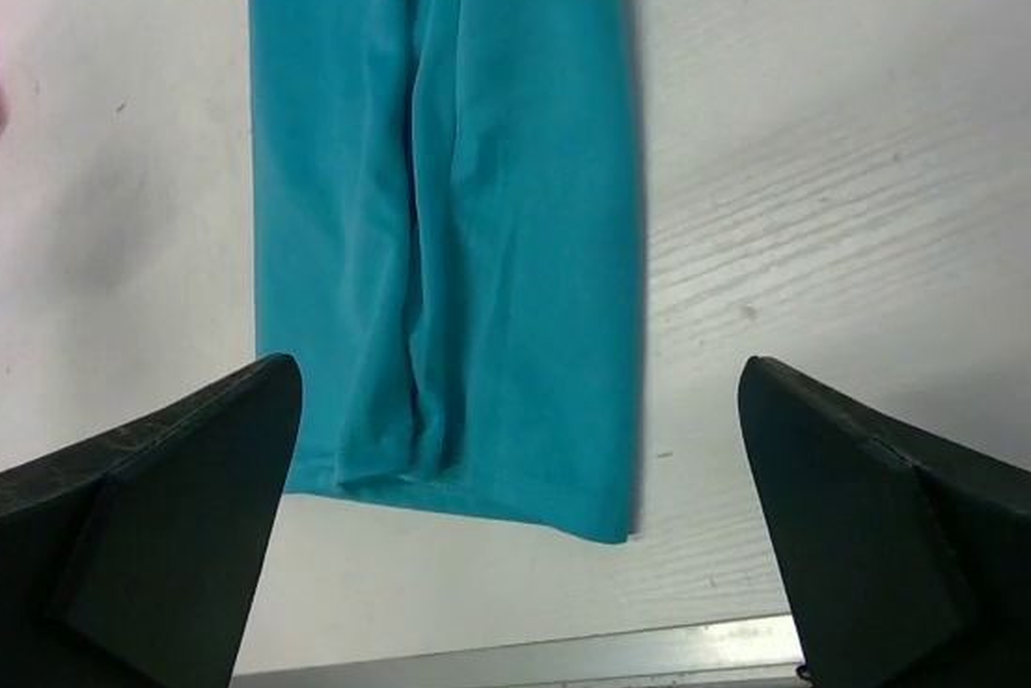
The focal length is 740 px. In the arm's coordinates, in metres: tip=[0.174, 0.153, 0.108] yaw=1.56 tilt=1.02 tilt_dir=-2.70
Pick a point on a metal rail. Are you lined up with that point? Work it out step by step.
Metal rail: pixel (524, 666)
Spot straight below the gripper: (708, 331)
Gap right in the image ≈ -0.071 m
Gap up in the image ≈ -0.132 m
Image right, in the arm's axes = (cos(yaw), sin(yaw)) = (cos(1.56), sin(1.56)) = (0.011, 1.000)
Image up, in the arm's axes = (-sin(yaw), cos(yaw)) = (-1.000, 0.011)
Move = gap right · image right + gap up · image up = -0.071 · (0.011, 1.000) + (-0.132) · (-1.000, 0.011) = (0.131, -0.072) m
Target = tip + move = (0.174, 0.153) + (0.131, -0.072) = (0.305, 0.081) m
Distance to move = √(0.131² + (-0.072)²) = 0.149 m
Lined up (within 0.02 m)? 0.149 ≥ 0.02, so no
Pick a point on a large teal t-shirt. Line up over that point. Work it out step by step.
Large teal t-shirt: pixel (440, 163)
Spot straight below the gripper: (708, 331)
Gap right in the image ≈ -0.106 m
Gap up in the image ≈ 0.063 m
Image right, in the arm's axes = (cos(yaw), sin(yaw)) = (cos(1.56), sin(1.56)) = (0.011, 1.000)
Image up, in the arm's axes = (-sin(yaw), cos(yaw)) = (-1.000, 0.011)
Move = gap right · image right + gap up · image up = -0.106 · (0.011, 1.000) + 0.063 · (-1.000, 0.011) = (-0.064, -0.105) m
Target = tip + move = (0.174, 0.153) + (-0.064, -0.105) = (0.110, 0.048) m
Distance to move = √((-0.064)² + (-0.105)²) = 0.123 m
Lined up before the move (within 0.02 m)? 0.123 ≥ 0.02, so no
